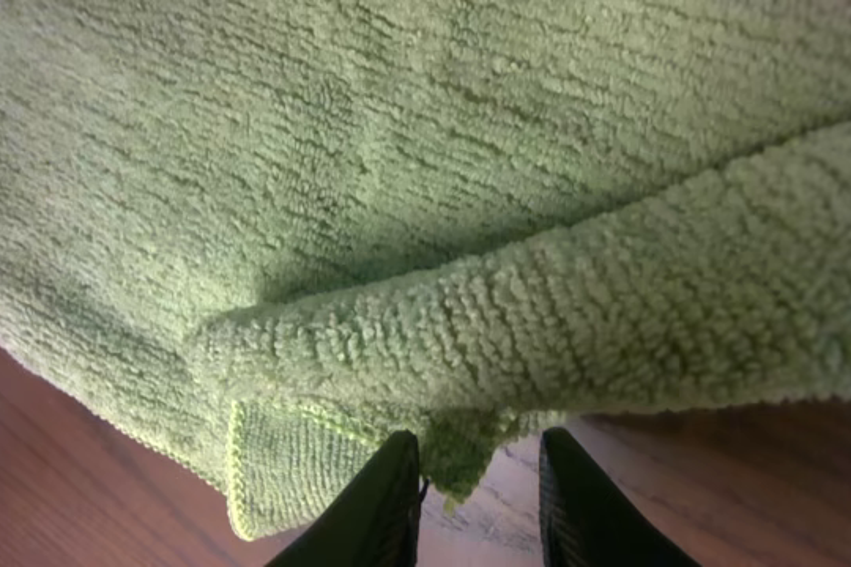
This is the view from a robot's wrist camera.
* **fingers to the green cloth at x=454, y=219 forward along the gripper's pointing direction:** 0.030 metres
* **gripper line to the green cloth, vertical (wrist cam):** up 0.039 metres
* **the green cloth horizontal offset from tool tip:** left 0.004 metres
